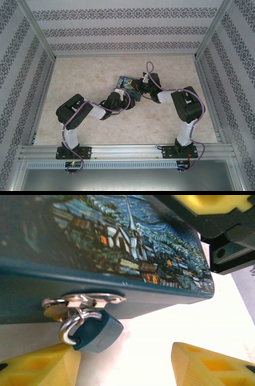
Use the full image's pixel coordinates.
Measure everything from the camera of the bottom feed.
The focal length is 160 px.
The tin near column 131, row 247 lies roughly 6.1 centimetres from the fingertips.
